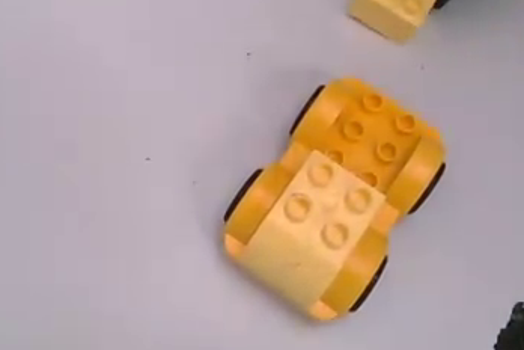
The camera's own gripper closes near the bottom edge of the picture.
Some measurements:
### Please find the distance between the pale yellow block located at (307, 224) and the gripper's fingertips. (Unit: meters) Leave out the unit.
0.121

